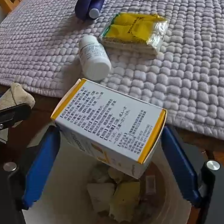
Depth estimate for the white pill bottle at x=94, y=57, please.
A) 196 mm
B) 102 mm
A

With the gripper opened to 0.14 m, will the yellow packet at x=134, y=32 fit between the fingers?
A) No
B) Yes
B

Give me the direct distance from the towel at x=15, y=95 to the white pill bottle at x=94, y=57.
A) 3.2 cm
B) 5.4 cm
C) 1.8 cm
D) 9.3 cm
D

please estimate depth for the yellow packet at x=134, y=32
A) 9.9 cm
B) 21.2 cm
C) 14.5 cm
B

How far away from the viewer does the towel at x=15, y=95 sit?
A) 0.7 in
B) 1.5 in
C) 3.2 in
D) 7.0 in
D

